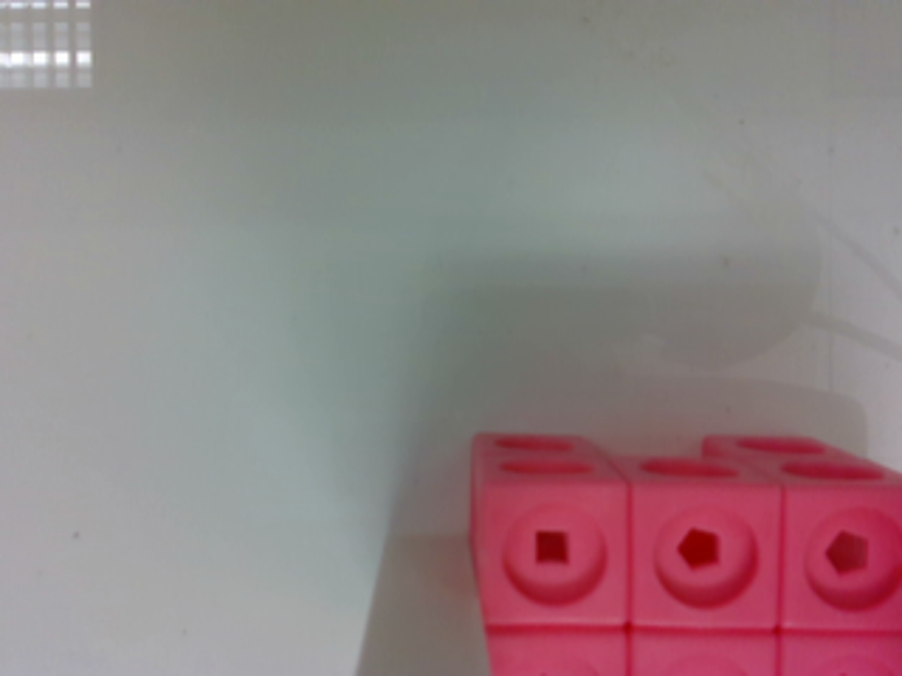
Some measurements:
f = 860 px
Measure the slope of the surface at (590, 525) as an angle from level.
9 degrees
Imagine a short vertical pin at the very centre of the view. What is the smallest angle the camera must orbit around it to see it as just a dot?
3 degrees
